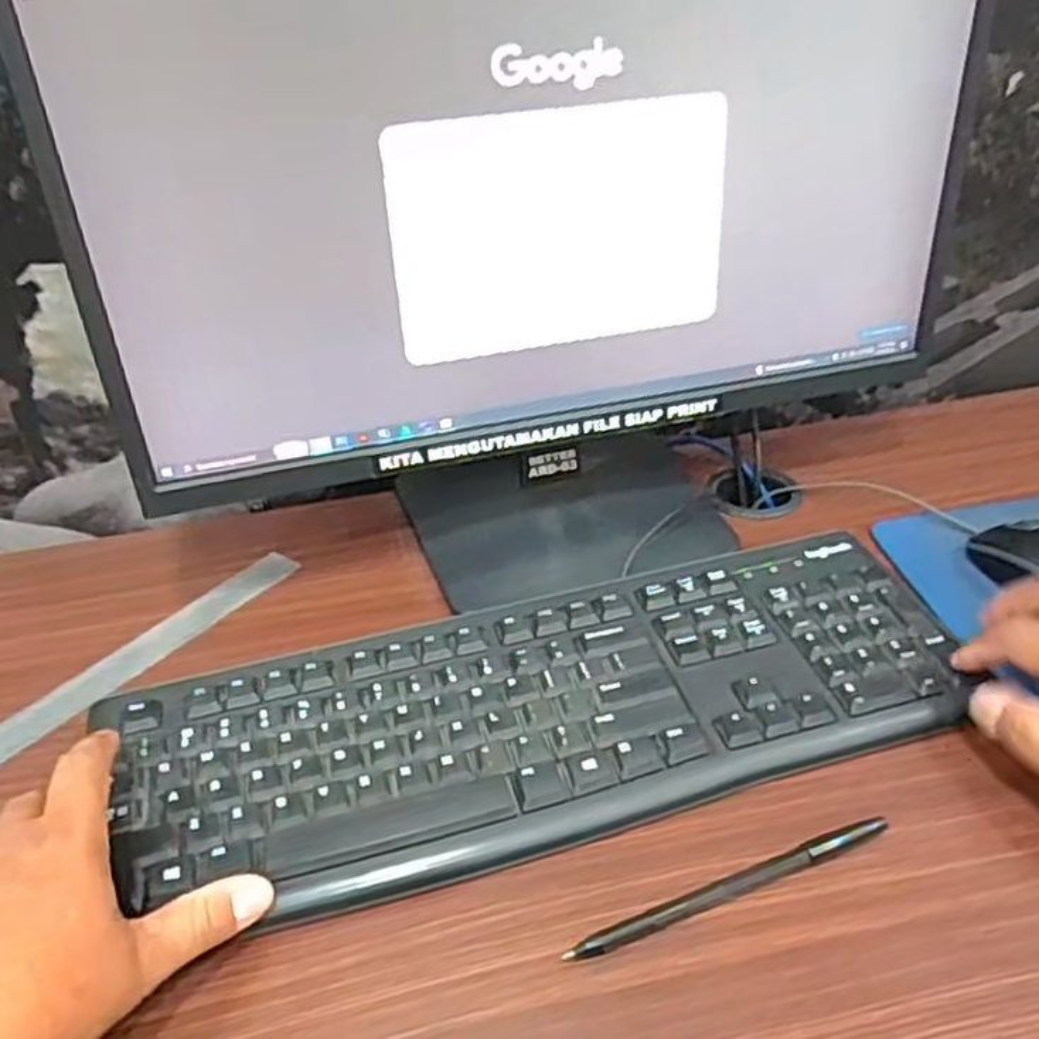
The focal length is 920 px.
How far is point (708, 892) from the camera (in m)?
0.381
